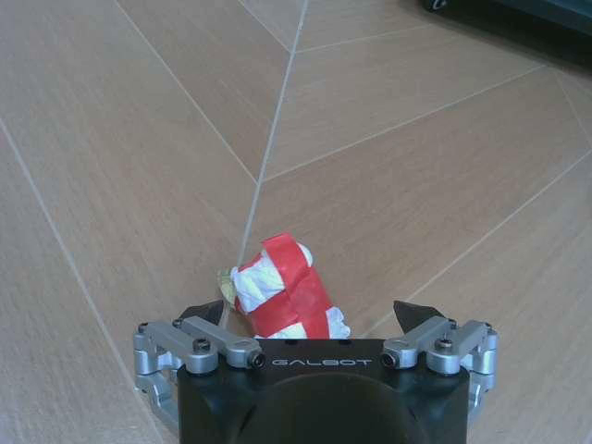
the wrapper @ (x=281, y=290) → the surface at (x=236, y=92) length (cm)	22.7
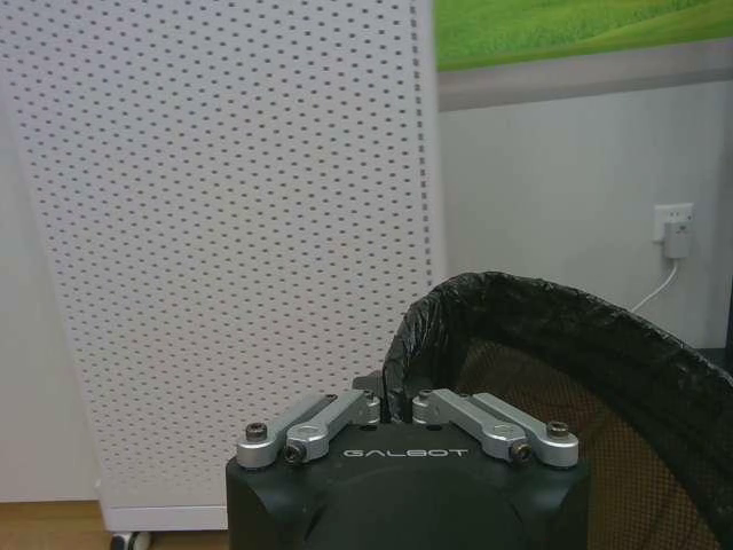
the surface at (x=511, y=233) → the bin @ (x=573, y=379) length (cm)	85.4
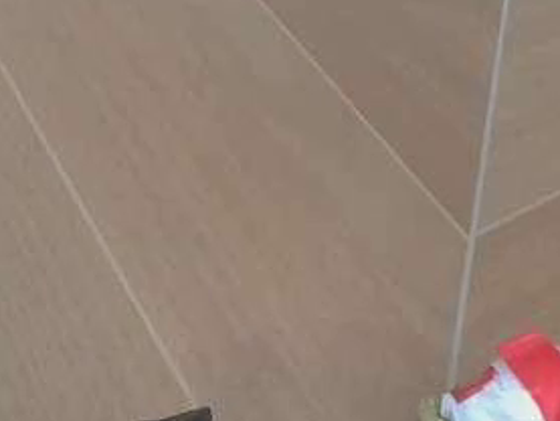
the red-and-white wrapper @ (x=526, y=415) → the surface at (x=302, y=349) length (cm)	9.6
